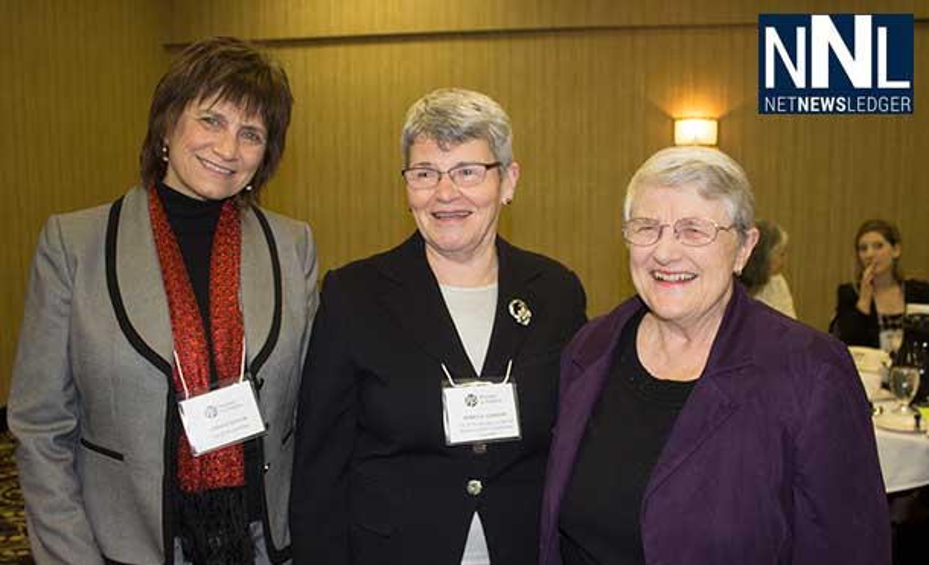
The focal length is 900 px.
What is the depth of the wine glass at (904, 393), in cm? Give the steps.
Edge pixels: (904, 366), (904, 413)
Actual size ≈ 19.6 cm
Apparent size = 413 - 366 = 47 px
Distance from the camera = focal length · actual size / apparent size = 900 · 19.6 / 47 = 375.3 cm
